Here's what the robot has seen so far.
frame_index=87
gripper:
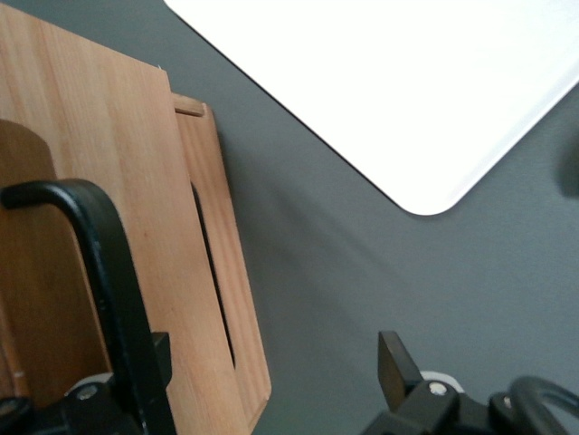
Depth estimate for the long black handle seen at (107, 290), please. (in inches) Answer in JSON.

{"estimate_in": 4.0}

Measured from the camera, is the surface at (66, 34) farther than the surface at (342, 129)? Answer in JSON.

{"estimate": false}

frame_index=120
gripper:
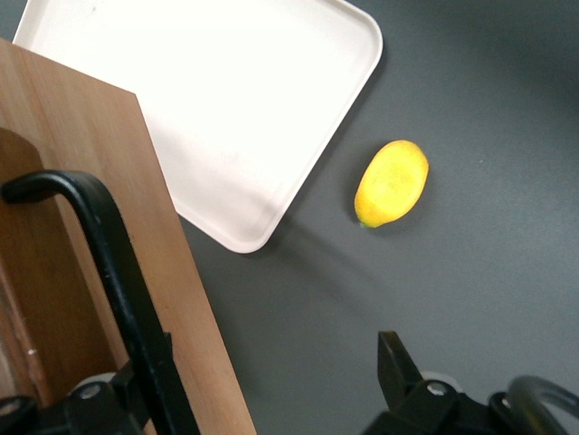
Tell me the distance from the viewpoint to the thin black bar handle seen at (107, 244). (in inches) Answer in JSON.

{"estimate_in": 4.2}

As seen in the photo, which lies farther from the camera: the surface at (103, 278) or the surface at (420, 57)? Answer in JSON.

{"estimate": "surface at (420, 57)"}

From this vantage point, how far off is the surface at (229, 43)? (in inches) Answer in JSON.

{"estimate_in": 14.2}

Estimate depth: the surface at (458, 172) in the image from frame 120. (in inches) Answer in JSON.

{"estimate_in": 13.2}

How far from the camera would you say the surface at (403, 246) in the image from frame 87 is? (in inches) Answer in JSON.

{"estimate_in": 13.7}

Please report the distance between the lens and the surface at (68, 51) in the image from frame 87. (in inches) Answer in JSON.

{"estimate_in": 6.4}

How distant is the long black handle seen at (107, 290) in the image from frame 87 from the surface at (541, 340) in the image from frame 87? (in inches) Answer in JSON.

{"estimate_in": 14.9}

